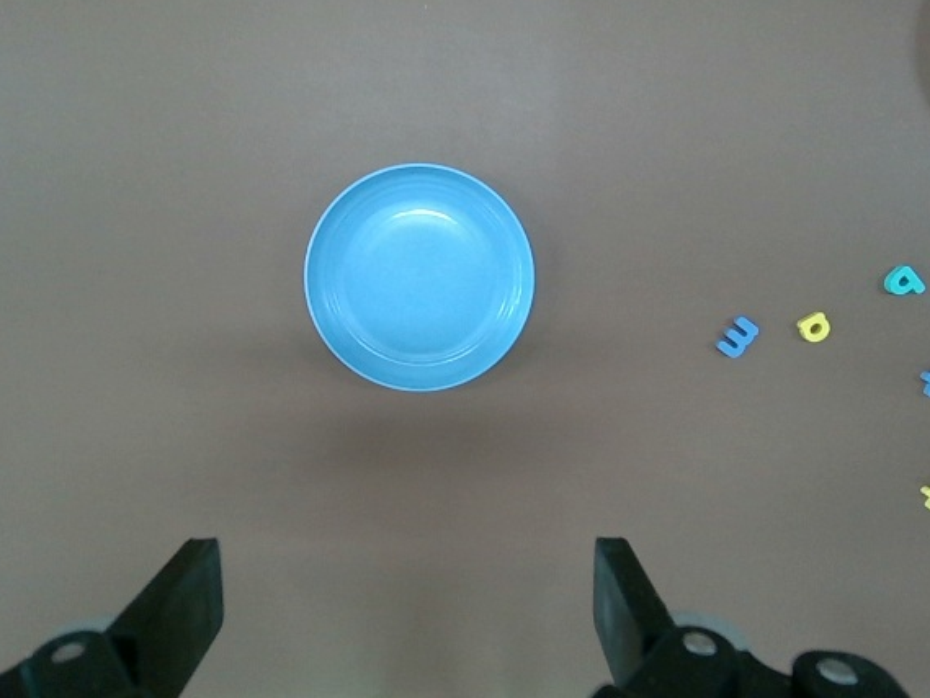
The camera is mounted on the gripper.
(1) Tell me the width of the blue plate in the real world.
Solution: 197 mm
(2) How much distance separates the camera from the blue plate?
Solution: 563 mm
